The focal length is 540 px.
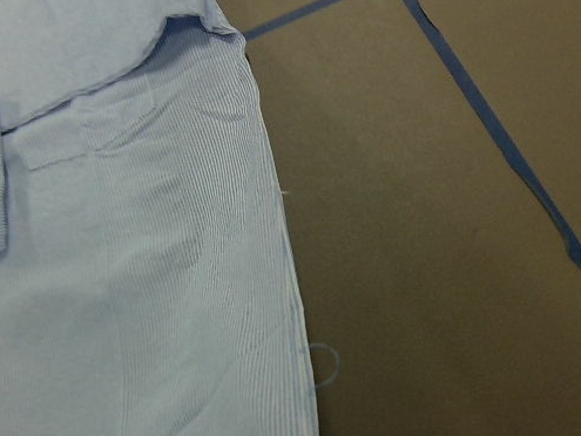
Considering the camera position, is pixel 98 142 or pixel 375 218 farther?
pixel 98 142

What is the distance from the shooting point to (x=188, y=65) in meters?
0.429

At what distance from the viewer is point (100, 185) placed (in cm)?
39.7

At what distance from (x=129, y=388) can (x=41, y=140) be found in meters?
0.217

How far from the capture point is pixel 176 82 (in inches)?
16.69

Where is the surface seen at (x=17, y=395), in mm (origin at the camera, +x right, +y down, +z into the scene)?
(-175, 114, 338)

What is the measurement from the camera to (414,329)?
1.019 feet

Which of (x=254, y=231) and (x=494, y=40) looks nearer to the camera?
(x=254, y=231)

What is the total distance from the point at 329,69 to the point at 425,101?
0.075 meters

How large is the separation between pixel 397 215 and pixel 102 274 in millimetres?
199

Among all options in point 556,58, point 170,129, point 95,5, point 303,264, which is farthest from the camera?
point 95,5

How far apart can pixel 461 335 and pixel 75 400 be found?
0.770 ft

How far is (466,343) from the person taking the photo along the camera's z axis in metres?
0.302

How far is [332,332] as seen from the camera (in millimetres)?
319

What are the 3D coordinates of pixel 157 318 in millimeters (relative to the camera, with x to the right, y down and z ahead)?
(-85, 64, 341)

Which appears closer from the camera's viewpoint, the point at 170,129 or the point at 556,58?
the point at 556,58

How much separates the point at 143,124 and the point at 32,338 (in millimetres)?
174

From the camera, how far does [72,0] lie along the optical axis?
0.500m

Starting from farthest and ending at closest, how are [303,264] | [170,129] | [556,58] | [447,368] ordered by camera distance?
[170,129], [556,58], [303,264], [447,368]

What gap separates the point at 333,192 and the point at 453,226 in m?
0.078

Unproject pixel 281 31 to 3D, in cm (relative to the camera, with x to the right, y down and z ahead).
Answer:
(-0.8, -14.7, 42.9)

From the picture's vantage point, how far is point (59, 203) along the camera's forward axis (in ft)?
1.301

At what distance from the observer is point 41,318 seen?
14.03 inches
